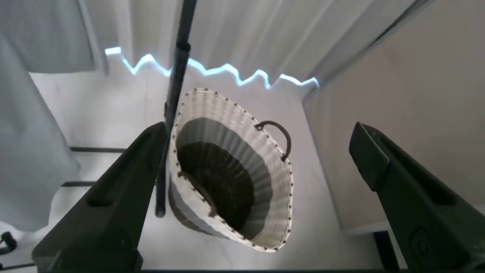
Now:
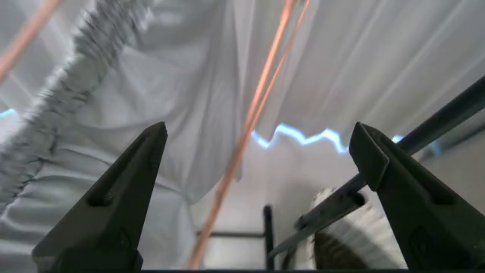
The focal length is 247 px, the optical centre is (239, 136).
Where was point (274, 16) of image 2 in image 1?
out of view
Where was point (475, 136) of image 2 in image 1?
[342, 72]
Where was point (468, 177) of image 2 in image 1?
[335, 105]
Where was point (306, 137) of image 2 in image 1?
[208, 69]
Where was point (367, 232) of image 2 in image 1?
[240, 133]
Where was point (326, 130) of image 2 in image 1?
[227, 64]
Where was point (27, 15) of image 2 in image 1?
out of view
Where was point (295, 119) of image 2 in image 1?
[194, 47]
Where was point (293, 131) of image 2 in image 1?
[195, 62]
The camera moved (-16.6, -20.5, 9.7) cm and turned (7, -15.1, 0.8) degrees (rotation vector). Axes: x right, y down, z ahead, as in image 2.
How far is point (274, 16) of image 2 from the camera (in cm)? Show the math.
Match in image 1: out of view, so can't triangulate
Depth by eye ≈ 74.2 cm
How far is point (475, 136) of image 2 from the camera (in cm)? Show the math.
Match in image 1: (342, 72)
Lens distortion: too large to triangulate
Depth by eye ≈ 108.8 cm
